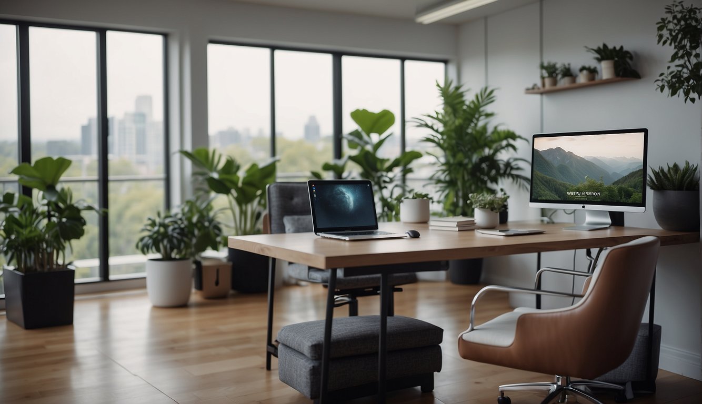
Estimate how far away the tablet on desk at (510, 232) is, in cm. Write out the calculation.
Edges: (477, 232), (544, 232)
Physical span ≈ 32.8 cm
Span in pixels = 544 - 477 = 67 px
Focal length ≈ 660 px
Depth = focal length * physical span / span in pixels = 660 * 32.8 / 67 = 323.1 cm
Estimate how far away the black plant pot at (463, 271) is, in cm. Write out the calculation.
Edges: (447, 271), (482, 271)
Physical span ≈ 33.4 cm
Span in pixels = 482 - 447 = 35 px
Depth = focal length * physical span / span in pixels = 660 * 33.4 / 35 = 629.8 cm
